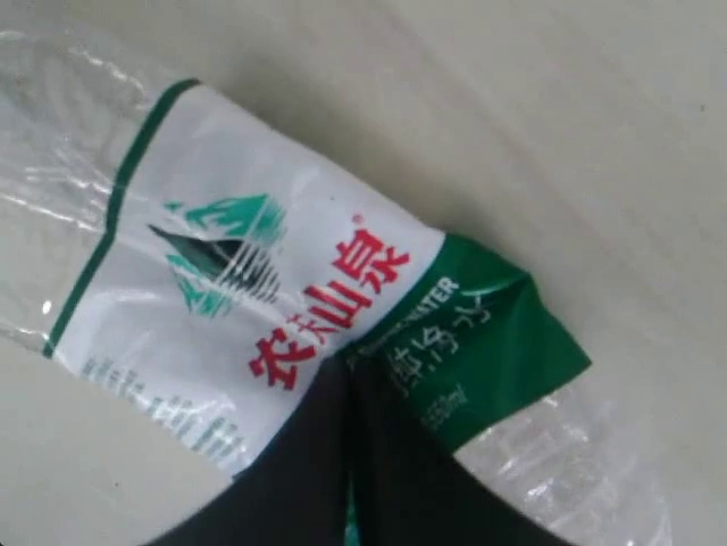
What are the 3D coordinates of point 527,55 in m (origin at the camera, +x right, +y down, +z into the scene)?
(0.027, -0.031, 0.091)

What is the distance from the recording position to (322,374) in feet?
0.35

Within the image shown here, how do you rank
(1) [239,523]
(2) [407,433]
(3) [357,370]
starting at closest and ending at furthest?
(1) [239,523]
(2) [407,433]
(3) [357,370]

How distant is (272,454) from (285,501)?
0.01 meters

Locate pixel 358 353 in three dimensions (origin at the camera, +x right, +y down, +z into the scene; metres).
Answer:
(-0.001, 0.022, 0.114)

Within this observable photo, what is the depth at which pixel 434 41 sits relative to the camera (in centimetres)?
9.4

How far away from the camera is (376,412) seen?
0.302ft

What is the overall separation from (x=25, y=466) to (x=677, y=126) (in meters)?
0.22

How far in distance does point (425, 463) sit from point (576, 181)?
0.176ft

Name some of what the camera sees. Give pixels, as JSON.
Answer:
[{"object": "label", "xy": [251, 262]}]

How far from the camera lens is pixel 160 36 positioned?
10.8cm

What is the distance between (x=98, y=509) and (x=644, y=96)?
0.21 m

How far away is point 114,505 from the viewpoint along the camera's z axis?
7.65 inches

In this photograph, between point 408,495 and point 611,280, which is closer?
point 408,495

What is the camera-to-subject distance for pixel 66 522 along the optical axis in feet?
0.69

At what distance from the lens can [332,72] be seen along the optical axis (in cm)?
10.1

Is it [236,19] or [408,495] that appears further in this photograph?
[236,19]

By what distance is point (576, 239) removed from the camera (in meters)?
0.10
